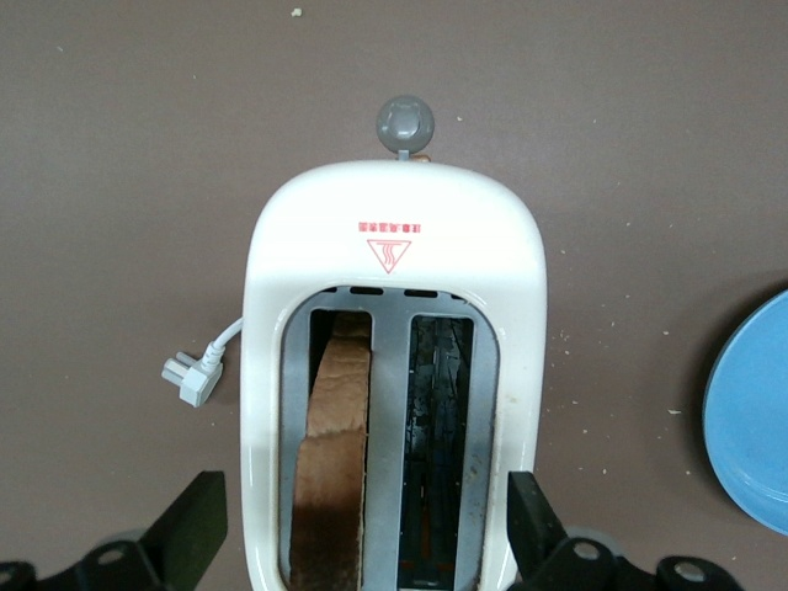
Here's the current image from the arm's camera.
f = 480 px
Determine the vertical component, in the gripper camera image, of the slice at (334,457)'s offset from the gripper's pointing line. (in cm)
1.9 centimetres up
How far must I translate sideways so my jaws align with the slice at (334,457)? (in cm)
0.8 centimetres left
Camera frame question: should the TCP go up or down to point at the toaster at (394,283)?
up
